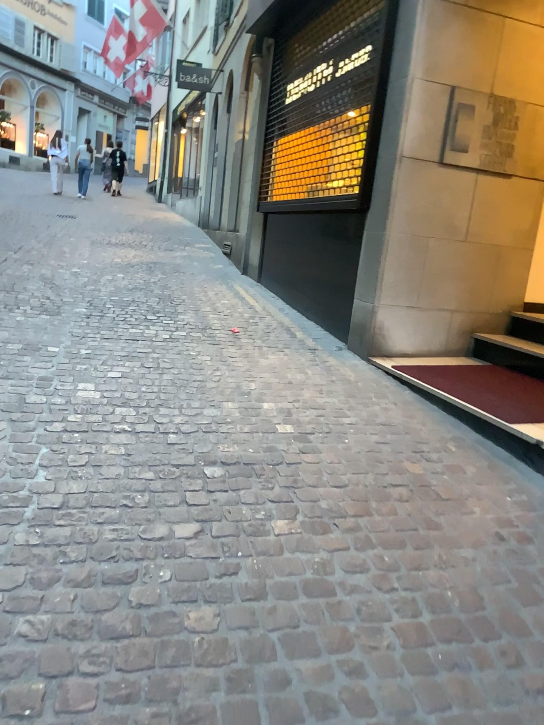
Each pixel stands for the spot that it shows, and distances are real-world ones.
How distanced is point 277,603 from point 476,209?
11.4ft

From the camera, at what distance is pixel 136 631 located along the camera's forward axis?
155 centimetres

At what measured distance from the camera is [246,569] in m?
1.84

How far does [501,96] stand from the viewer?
416 centimetres

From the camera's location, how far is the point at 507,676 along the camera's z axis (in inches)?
60.7

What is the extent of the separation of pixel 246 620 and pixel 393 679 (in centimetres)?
41

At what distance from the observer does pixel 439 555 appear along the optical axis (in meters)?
2.03

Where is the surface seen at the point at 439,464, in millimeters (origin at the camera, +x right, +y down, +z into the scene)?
(760, 497, 2709)

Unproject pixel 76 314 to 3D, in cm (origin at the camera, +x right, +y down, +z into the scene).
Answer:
(-148, -31, 457)

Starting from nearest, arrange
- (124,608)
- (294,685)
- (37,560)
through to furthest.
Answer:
(294,685), (124,608), (37,560)

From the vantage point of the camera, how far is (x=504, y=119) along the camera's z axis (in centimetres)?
422

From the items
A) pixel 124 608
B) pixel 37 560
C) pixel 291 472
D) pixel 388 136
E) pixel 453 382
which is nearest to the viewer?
pixel 124 608

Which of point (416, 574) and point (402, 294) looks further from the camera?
point (402, 294)

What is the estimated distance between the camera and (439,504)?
2.36m

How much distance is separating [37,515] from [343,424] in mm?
1577

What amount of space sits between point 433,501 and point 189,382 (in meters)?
1.58

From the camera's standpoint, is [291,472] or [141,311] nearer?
[291,472]

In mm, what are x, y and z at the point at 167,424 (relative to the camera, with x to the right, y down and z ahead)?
(-487, 330, 2814)

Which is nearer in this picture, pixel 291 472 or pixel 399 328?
pixel 291 472

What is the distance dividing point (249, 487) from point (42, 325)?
248 cm

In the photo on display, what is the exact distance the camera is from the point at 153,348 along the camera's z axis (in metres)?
3.97

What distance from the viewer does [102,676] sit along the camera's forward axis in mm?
1396

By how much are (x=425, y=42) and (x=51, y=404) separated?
3279mm
